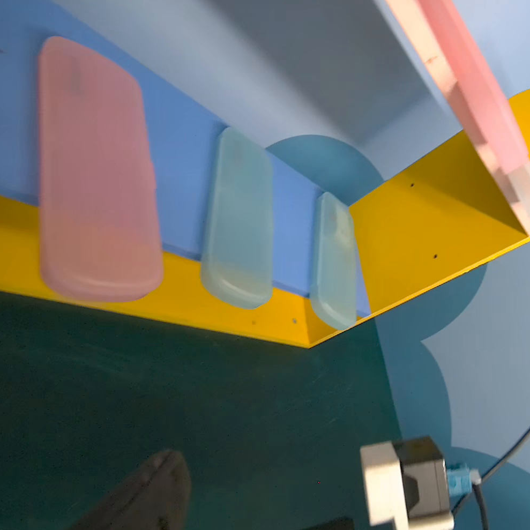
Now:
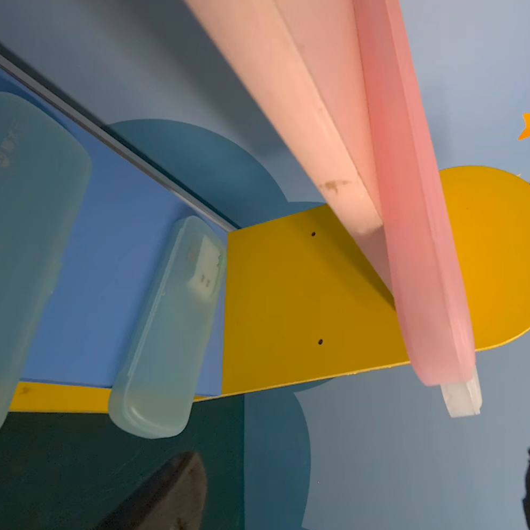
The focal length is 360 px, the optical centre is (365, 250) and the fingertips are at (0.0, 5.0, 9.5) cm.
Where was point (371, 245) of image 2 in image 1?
[454, 96]
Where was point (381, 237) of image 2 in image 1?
[458, 88]
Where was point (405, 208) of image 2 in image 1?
[466, 67]
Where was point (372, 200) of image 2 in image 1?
[448, 65]
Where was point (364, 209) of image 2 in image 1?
[447, 73]
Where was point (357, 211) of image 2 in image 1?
[444, 75]
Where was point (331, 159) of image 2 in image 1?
[427, 43]
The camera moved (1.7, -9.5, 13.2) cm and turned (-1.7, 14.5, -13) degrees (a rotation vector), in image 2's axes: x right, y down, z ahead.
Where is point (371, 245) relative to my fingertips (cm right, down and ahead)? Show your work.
Match in image 1: (454, 96)
Lens distortion: small, but non-square pixels can throw off triangulation
Estimated depth ≈ 13.1 cm
Right of the camera = (x - centre x) × depth / focal length = (371 - 365) × 13.1 / 360 = 0.2 cm
Down from the camera = (y - centre y) × depth / focal length = (245 - 250) × 13.1 / 360 = -0.2 cm
Offset = (right, down, depth) - fingertips = (0.2, -0.2, 13.1) - (0.0, 5.0, 9.5) = (0.2, -5.2, 3.6) cm
Would closing now pinch that exact spot? no
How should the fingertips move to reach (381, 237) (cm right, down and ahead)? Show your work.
Match in image 1: (458, 88)
Lens distortion: small, but non-square pixels can throw off triangulation
Estimated depth ≈ 12.7 cm
Right of the camera = (x - centre x) × depth / focal length = (381 - 365) × 12.7 / 360 = 0.6 cm
Down from the camera = (y - centre y) × depth / focal length = (237 - 250) × 12.7 / 360 = -0.5 cm
Offset = (right, down, depth) - fingertips = (0.6, -0.5, 12.7) - (0.0, 5.0, 9.5) = (0.6, -5.5, 3.2) cm
Would closing now pinch that exact spot? no
